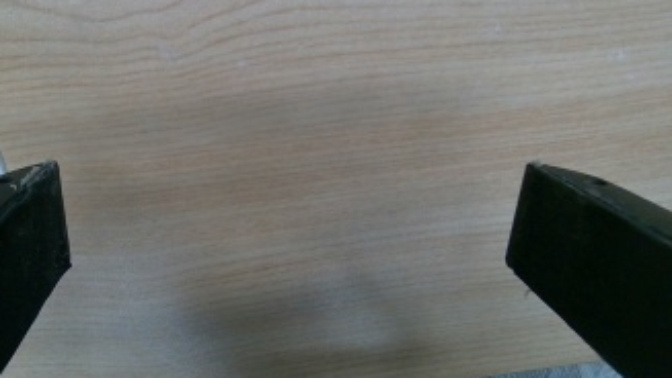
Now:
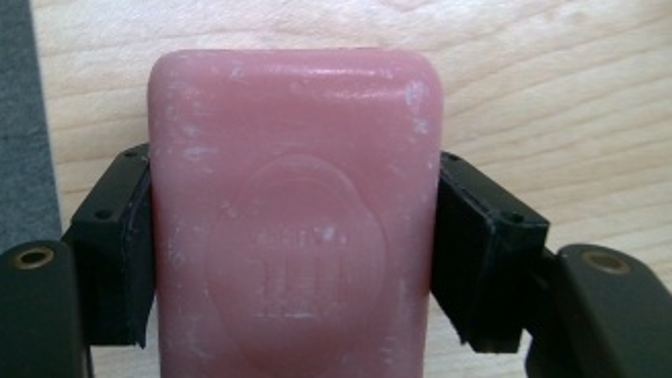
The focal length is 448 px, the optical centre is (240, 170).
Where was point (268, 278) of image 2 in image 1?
out of view
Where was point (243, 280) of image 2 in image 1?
out of view
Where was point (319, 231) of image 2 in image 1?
out of view
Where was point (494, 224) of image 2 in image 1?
on the gripper
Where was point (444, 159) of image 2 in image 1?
on the gripper
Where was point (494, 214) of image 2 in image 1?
on the gripper
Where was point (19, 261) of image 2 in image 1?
on the gripper
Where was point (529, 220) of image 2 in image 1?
on the gripper
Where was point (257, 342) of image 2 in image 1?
out of view
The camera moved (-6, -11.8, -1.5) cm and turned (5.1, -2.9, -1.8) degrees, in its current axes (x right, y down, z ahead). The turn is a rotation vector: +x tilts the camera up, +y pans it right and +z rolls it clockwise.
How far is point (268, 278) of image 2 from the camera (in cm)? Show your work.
Match in image 1: out of view, so can't triangulate
Depth ≈ 7.5 cm
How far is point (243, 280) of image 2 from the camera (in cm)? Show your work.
Match in image 1: out of view, so can't triangulate
Depth ≈ 7.5 cm
